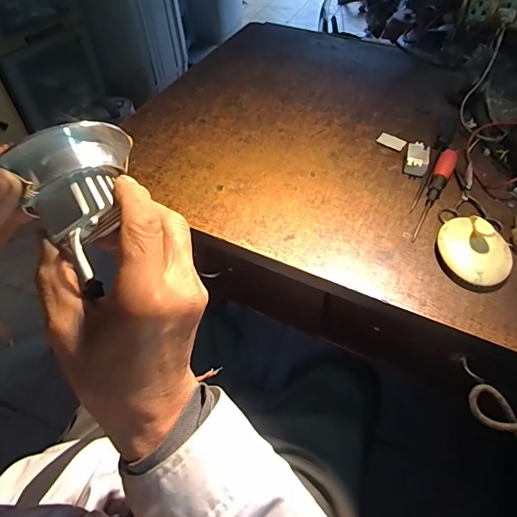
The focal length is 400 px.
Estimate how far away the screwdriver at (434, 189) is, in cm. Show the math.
Edge pixels: (452, 149), (411, 241)
True size across the line of sight: about 12.9 cm
Size in the image = sqrt((452 - 411)^2 + (241 - 149)^2) = 101 px
Distance from the camera = focal length * true size / size in the image = 400 * 12.9 / 101 = 51.1 cm
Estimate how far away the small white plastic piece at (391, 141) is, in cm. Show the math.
Edge pixels: (377, 137), (405, 147)
True size across the line of sight: about 4.5 cm
Size in the image = sqrt((405 - 377)^2 + (147 - 137)^2) = 30 px
Distance from the camera = focal length * true size / size in the image = 400 * 4.5 / 30 = 60.0 cm
